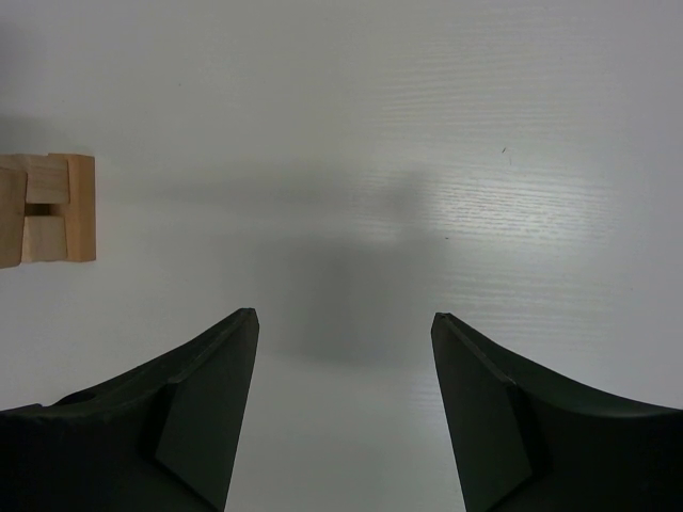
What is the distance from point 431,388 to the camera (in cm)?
27.9

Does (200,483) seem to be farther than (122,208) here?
No

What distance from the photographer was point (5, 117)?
30.0 centimetres

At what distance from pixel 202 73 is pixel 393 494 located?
315 mm

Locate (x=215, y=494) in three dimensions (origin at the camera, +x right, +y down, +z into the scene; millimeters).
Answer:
(-33, 57, 102)

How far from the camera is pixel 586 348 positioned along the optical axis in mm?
262

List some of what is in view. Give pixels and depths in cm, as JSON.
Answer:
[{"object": "tower", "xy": [48, 208], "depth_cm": 28.5}]

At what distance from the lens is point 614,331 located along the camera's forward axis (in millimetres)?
258

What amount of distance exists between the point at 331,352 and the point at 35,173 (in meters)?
0.219

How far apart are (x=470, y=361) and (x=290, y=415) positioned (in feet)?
0.728

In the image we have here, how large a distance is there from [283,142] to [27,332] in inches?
9.74

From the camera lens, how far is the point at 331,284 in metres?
0.280

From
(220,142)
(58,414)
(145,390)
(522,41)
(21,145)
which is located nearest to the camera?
(58,414)

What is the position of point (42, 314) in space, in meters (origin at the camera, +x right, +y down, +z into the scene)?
(-0.233, 0.040, 0.315)

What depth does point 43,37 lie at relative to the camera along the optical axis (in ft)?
0.947

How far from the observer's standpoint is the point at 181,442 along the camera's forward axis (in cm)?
8.2

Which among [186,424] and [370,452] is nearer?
[186,424]

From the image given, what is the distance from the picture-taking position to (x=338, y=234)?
0.276 meters
